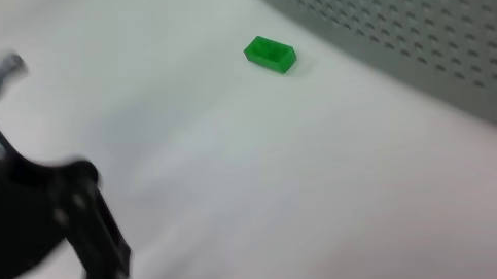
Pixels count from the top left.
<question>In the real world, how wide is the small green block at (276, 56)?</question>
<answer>18 millimeters.</answer>
